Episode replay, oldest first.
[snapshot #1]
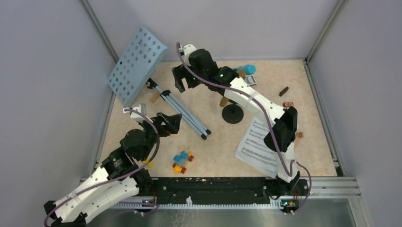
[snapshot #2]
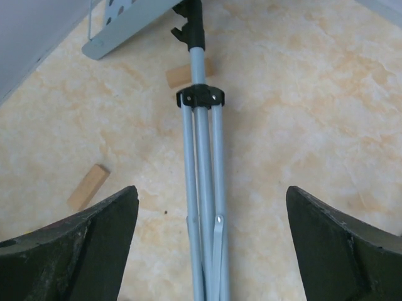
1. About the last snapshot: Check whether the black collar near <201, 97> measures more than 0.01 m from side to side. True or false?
true
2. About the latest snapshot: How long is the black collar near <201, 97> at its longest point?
0.060 m or so.
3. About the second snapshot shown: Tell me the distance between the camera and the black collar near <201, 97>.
Somewhere near 0.341 m.
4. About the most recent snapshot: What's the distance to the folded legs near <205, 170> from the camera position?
0.349 m or so.
